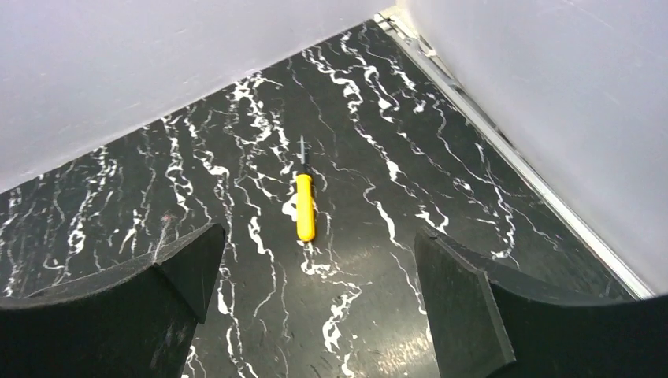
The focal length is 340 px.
yellow-handled screwdriver (x, y) = (x=304, y=206)
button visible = No.
